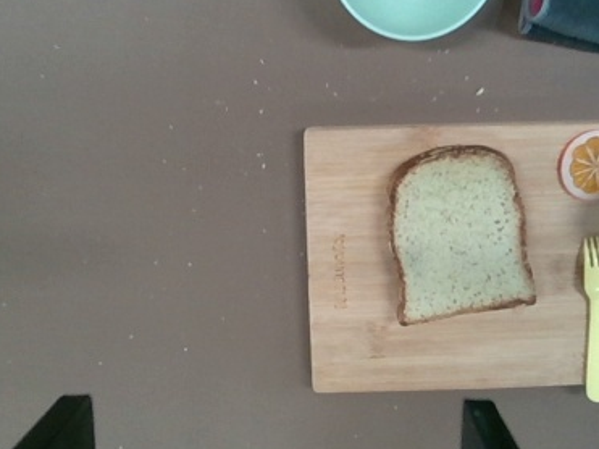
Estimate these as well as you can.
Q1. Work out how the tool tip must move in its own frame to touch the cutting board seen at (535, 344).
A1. Right: 0.199 m / down: 0.124 m / forward: 0.372 m.

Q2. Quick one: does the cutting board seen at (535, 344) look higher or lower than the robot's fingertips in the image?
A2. Higher.

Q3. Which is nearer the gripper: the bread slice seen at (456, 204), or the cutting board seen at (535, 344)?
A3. The bread slice.

